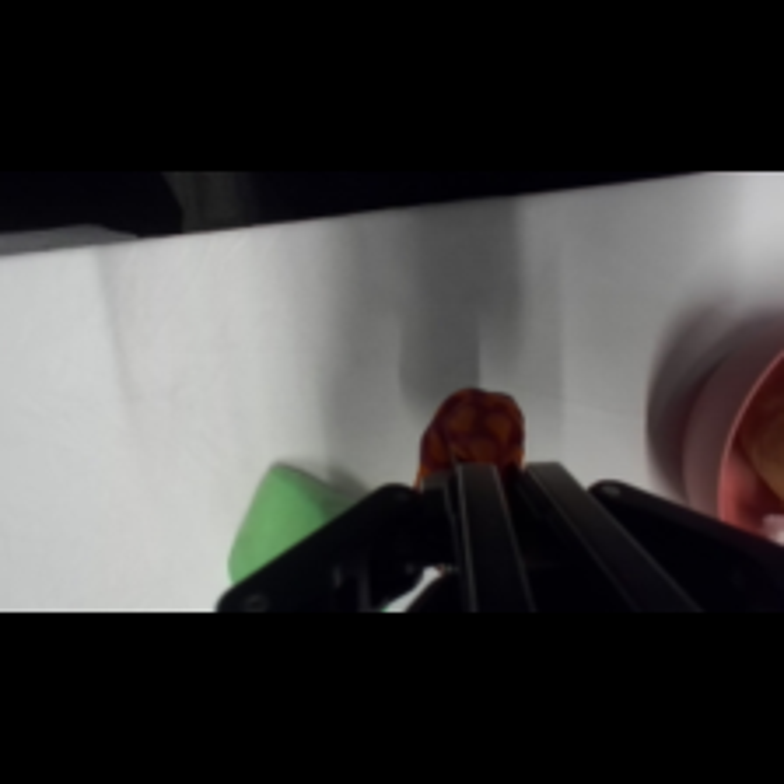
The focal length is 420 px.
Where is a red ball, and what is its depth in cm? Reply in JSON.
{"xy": [474, 432], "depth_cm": 14.3}
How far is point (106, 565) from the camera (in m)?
0.264
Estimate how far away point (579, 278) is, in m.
0.236
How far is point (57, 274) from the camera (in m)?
0.235
